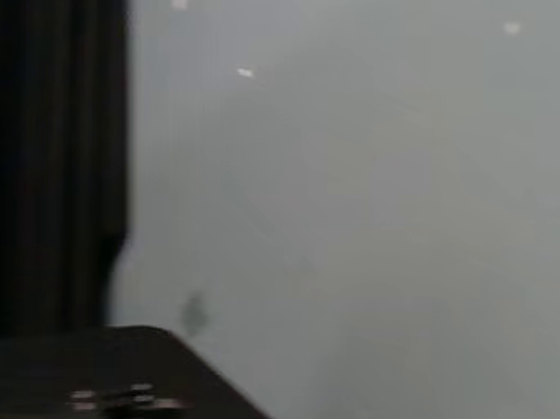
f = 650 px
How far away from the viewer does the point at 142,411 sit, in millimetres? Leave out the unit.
450
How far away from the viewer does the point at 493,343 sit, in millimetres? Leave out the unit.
495
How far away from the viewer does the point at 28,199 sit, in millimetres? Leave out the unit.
1002
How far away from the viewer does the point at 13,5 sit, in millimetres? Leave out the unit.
941
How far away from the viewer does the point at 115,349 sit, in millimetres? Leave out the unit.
842
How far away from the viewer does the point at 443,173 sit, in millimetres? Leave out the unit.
540
